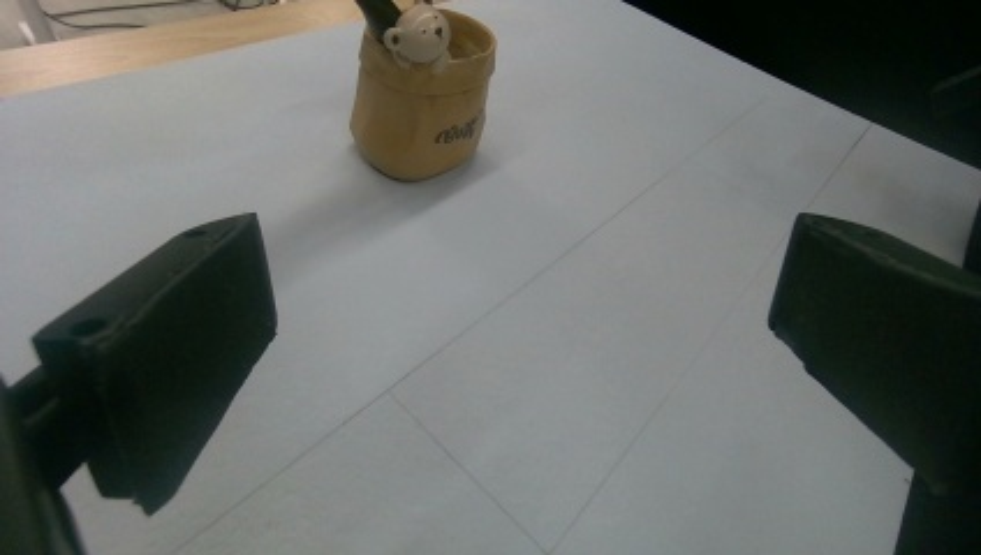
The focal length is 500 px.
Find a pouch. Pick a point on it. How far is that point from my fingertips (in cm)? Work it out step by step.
Where the fingertips would meet: pixel (512, 256), depth ≈ 10.8 cm
Pouch: pixel (422, 105), depth ≈ 27.6 cm
Forward = object depth − fingertip depth = 27.6 − 10.8 = 16.8 cm
Right of the fingertips ≈ -4.2 cm
Down from the fingertips ≈ -9.1 cm
Total distance = √(forward² + right² + down²) = √(16.8² + (-4.2)² + (-9.1)²) = 19.6 cm
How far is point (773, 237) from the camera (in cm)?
35.0
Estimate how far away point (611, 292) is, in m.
0.286
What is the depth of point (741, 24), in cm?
63.9
